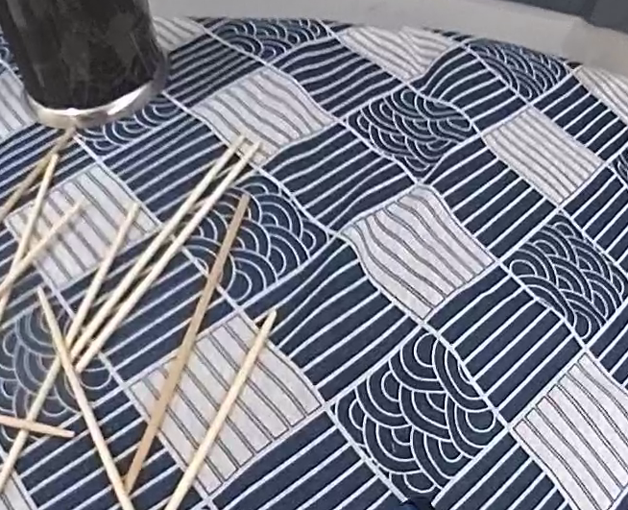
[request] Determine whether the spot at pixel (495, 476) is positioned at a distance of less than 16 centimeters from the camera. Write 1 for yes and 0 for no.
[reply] 0
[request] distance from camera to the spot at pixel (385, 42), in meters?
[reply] 0.468 meters
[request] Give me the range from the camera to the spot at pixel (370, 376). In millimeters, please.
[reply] 306 millimeters
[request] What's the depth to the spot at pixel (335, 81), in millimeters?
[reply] 437 millimeters
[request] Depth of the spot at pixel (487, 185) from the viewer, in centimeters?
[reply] 38.8 centimeters
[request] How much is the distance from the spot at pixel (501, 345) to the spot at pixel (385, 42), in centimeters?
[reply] 26.8 centimeters
